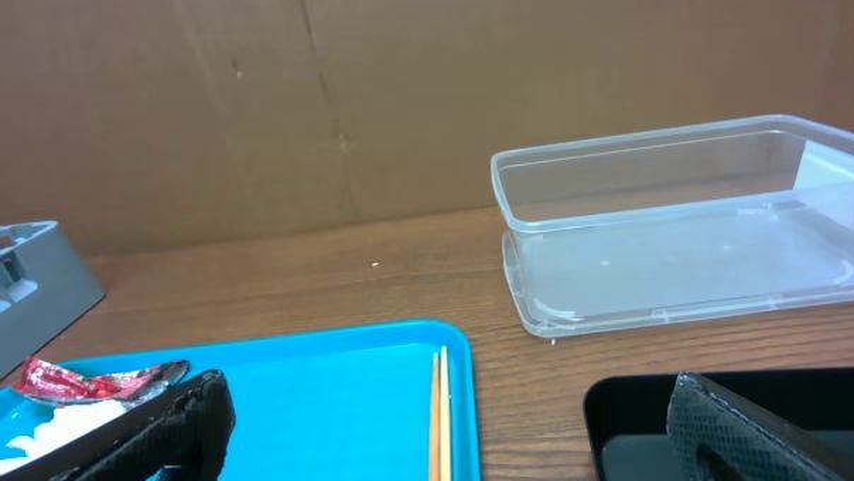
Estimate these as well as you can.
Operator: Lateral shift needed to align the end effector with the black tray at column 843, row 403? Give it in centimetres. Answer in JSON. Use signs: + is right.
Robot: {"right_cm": 22.2}
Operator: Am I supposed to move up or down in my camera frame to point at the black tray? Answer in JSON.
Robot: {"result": "down"}
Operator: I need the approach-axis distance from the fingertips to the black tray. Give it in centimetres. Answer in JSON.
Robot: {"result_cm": 12.2}
